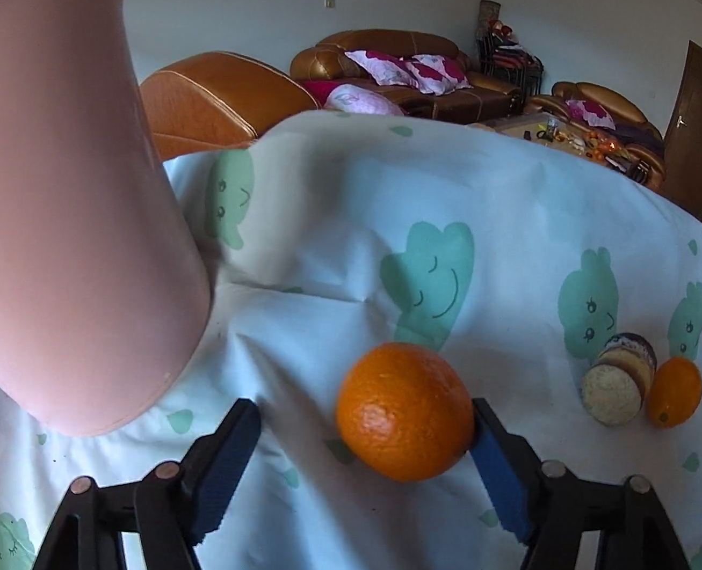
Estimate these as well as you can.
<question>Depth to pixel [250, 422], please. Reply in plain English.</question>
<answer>The depth is 3.9 in.</answer>
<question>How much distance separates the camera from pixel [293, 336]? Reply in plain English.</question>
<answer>I'd estimate 5.1 in.</answer>
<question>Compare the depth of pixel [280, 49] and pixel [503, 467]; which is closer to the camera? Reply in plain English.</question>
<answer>Pixel [503, 467] is nearer the lens.</answer>
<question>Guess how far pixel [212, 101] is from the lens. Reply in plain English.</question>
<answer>It's 30.0 in away.</answer>
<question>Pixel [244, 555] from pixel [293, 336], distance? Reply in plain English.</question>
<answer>3.4 in</answer>
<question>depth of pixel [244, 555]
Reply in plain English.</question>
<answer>Close to 2.9 in.</answer>
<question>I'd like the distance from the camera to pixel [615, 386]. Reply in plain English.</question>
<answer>Estimated at 3.9 in.</answer>
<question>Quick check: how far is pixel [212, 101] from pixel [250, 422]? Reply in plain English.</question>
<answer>They're about 37.1 in apart.</answer>
